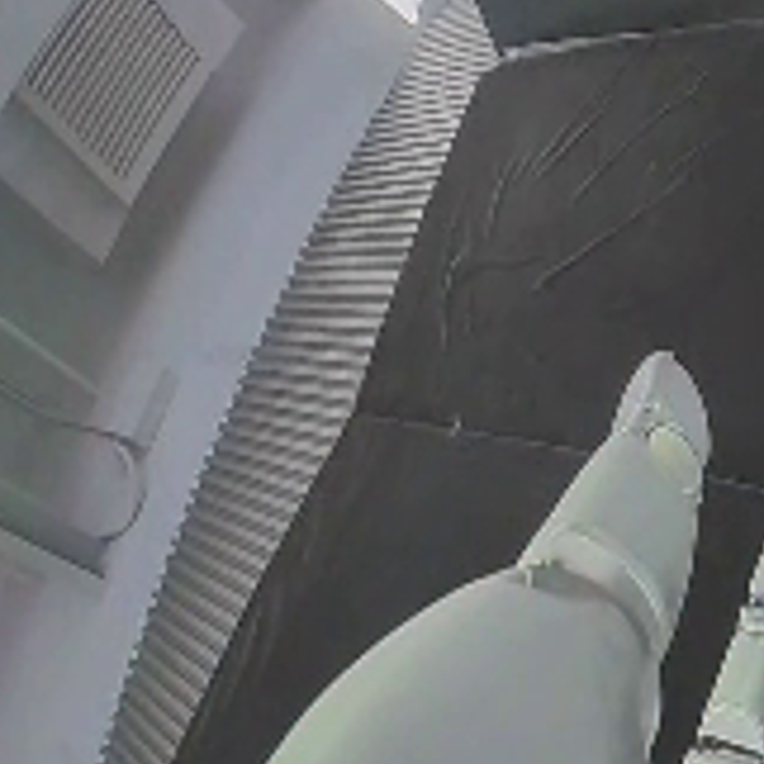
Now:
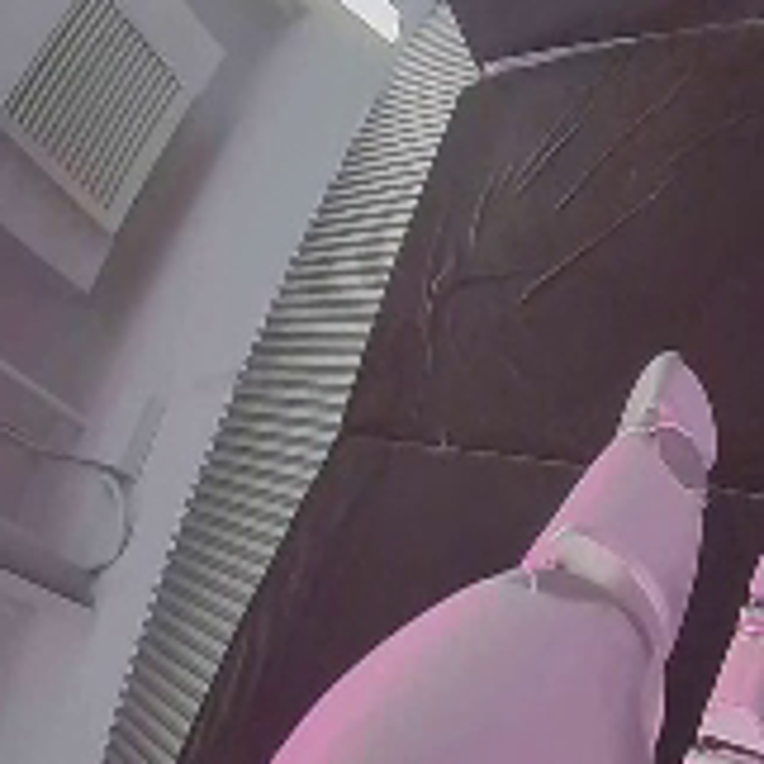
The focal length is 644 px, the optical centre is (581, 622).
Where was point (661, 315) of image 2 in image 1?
[675, 307]
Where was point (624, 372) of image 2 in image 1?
[623, 368]
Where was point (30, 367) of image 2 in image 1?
[45, 336]
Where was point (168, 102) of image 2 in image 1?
[186, 74]
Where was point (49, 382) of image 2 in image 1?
[63, 351]
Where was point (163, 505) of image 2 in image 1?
[176, 476]
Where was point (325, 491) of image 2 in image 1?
[338, 468]
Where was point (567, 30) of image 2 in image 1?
[588, 20]
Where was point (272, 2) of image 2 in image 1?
out of view
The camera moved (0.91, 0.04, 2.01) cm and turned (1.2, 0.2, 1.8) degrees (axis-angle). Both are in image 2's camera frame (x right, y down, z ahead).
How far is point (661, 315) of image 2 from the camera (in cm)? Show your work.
In image 1: (675, 307)
Lens distortion: too large to triangulate
Depth by eye ≈ 88.7 cm
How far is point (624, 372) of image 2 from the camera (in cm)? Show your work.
In image 1: (623, 368)
Lens distortion: too large to triangulate
Depth by eye ≈ 89.0 cm
